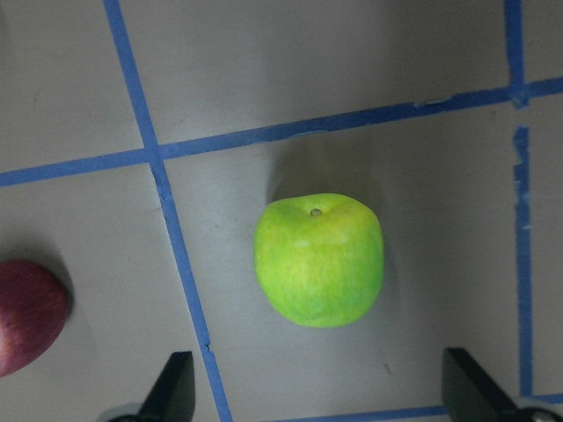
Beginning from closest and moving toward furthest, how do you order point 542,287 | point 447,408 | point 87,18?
point 447,408 → point 87,18 → point 542,287

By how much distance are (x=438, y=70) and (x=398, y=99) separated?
2.9 cm

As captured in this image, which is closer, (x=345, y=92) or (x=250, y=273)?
(x=345, y=92)

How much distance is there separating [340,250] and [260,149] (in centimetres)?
9.6

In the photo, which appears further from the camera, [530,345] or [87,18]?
[530,345]

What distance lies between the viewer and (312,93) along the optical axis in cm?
25.8

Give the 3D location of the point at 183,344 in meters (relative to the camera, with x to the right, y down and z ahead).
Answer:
(-0.080, 0.105, 0.326)

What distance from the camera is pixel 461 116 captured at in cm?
25.5

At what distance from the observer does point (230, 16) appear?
247mm

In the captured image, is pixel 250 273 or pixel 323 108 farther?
pixel 250 273

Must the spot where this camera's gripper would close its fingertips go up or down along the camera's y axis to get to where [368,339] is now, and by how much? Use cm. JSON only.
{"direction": "down", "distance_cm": 4.0}

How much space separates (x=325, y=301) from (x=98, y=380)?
0.776ft

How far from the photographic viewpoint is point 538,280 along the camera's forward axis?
0.942 feet

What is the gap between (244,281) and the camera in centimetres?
30.5

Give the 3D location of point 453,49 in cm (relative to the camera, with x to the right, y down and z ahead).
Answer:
(10.2, -9.8, 24.4)

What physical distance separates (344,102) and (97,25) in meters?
0.162

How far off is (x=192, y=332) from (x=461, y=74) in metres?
0.265

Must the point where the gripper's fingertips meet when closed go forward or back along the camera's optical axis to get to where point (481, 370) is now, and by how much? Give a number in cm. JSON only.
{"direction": "back", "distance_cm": 3.5}

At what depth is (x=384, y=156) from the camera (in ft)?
0.875

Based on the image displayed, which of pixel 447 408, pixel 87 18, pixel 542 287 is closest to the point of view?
pixel 447 408

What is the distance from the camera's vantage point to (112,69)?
0.859ft

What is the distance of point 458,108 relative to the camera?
254 mm

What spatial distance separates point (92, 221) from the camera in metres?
0.297

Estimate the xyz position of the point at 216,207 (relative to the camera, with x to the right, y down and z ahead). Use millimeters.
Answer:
(-47, -3, 287)

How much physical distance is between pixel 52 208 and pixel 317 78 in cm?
20.9

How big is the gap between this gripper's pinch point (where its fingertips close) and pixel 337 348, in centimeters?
16.6

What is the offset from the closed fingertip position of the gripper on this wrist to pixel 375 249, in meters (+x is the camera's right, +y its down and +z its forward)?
(0.038, -0.037, 0.065)
